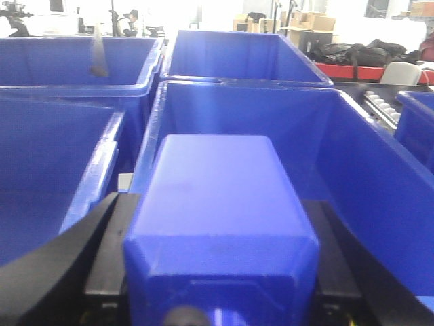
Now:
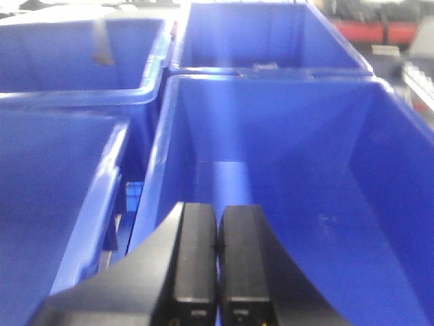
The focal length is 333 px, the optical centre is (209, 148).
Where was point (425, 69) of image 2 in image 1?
[385, 95]
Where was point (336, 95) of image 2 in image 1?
[302, 101]
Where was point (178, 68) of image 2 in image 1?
[167, 76]
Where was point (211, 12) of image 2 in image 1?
[196, 37]
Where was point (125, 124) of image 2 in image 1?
[122, 113]
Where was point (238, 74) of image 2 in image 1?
[219, 82]
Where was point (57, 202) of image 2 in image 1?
[53, 187]
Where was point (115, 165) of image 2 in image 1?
[114, 140]
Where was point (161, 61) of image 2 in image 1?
[153, 67]
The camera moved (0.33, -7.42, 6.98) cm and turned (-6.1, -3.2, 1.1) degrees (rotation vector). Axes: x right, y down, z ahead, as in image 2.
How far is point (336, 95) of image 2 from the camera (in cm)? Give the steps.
In image 1: (302, 101)
Lens distortion: small
Corrected for the turn = (302, 101) rotated by (6.1, 3.2, -1.1) degrees = (323, 61)
Shift in y = 61 - 95 = -34 px
Pixels from centre = 61 - 148 = -87 px
Depth = (focal length * move down - pixels from centre * move ahead) / shift = (333 * (-7.42) - (-87) * 6.98) / (-34) = (-2470.86 - (-607.26)) / (-34) = -1863.6 / (-34) = 54.8 cm
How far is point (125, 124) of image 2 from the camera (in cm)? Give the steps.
In image 1: (122, 113)
Lens distortion: small
Corrected for the turn = (122, 113) rotated by (6.1, 3.2, -1.1) degrees = (139, 79)
Shift in y = 79 - 124 = -45 px
Pixels from centre = 79 - 148 = -69 px
Depth = (focal length * move down - pixels from centre * move ahead) / shift = (333 * (-7.42) - (-69) * 6.98) / (-45) = (-2470.86 - (-481.62)) / (-45) = -1989.24 / (-45) = 44.2 cm
